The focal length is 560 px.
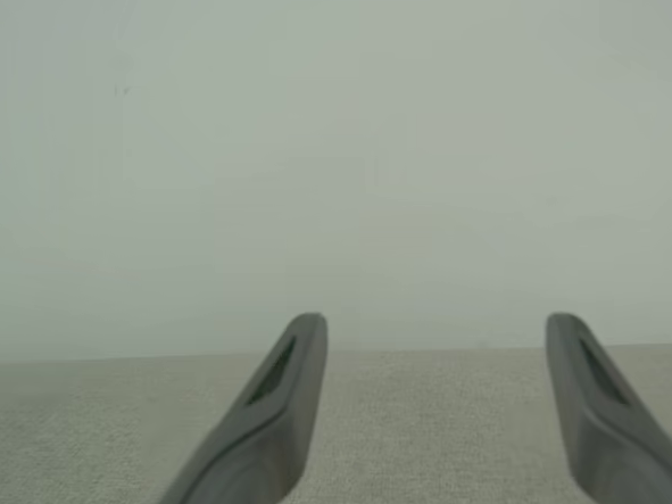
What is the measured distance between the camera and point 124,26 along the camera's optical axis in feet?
2.231

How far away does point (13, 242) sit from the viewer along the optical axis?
2.634 ft

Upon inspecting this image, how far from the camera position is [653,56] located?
547 millimetres

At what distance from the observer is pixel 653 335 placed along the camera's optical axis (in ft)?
2.051

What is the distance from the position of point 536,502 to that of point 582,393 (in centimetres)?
24.4

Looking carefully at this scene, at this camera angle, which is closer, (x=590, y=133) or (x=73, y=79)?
(x=590, y=133)

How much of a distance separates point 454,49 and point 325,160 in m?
0.187

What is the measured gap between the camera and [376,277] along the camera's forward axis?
2.257 feet

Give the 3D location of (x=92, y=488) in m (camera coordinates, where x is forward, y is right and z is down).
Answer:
(0.361, -0.150, 0.147)

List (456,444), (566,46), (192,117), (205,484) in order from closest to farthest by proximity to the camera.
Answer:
(205,484)
(456,444)
(566,46)
(192,117)

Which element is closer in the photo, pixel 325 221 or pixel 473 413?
pixel 473 413

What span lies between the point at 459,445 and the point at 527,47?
42.9 cm

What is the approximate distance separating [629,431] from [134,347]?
802 mm

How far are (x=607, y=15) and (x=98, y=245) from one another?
65.9 cm

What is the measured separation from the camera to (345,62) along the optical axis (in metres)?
0.627

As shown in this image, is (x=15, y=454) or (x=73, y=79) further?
(x=73, y=79)

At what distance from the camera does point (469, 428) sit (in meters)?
0.359

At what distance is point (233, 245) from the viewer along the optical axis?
2.371 ft

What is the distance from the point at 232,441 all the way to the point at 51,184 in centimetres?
77.1

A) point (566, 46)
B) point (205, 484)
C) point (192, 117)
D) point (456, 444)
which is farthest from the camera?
point (192, 117)

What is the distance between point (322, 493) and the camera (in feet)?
1.049

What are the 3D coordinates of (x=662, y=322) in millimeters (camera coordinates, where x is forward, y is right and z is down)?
(619, 393, 83)

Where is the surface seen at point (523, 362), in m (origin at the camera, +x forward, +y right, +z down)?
(0.449, 0.157, 0.092)
